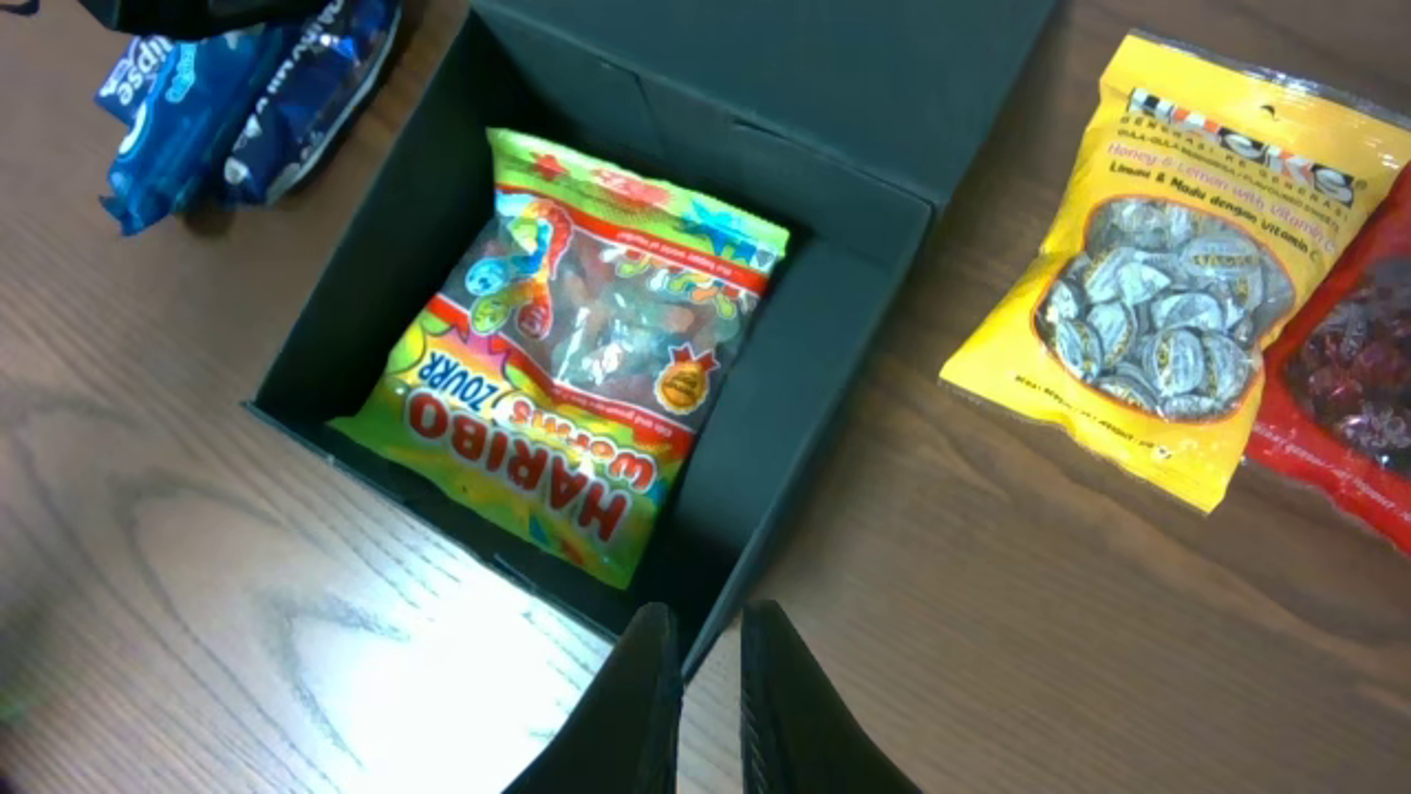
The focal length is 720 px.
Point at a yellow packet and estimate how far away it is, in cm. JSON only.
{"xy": [1237, 166], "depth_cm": 27.1}
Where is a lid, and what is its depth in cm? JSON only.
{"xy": [874, 78], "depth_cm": 26.1}
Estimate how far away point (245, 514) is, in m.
0.356
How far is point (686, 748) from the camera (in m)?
0.306
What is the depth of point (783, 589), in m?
0.307
